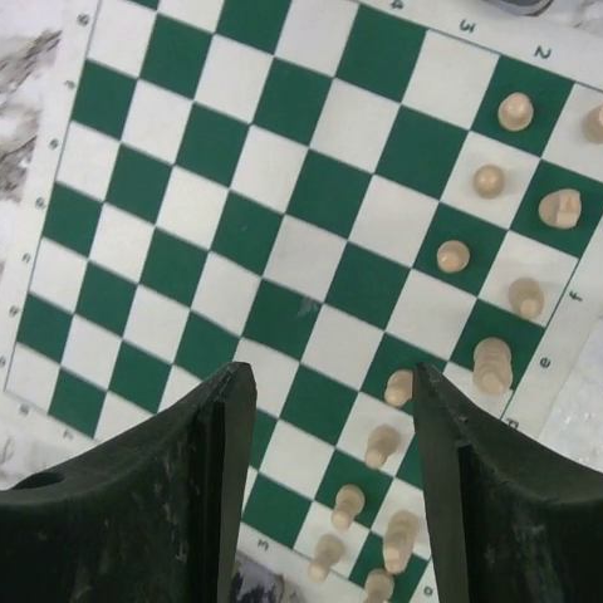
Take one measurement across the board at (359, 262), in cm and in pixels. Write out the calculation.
True span: about 33.4 cm
Endpoints: (47, 99), (568, 371)
Apparent span = sqrt((568 - 47)^2 + (371 - 99)^2) = 588 px
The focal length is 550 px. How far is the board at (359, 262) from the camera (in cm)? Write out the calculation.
Depth = focal length * true span / apparent span = 550 * 33.4 / 588 = 31.2 cm
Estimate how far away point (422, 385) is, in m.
0.139
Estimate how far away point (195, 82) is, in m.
0.298
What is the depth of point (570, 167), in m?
0.259
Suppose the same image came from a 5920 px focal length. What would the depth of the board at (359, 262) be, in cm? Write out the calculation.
Depth = focal length * true span / apparent span = 5920 * 33.4 / 588 = 336.3 cm
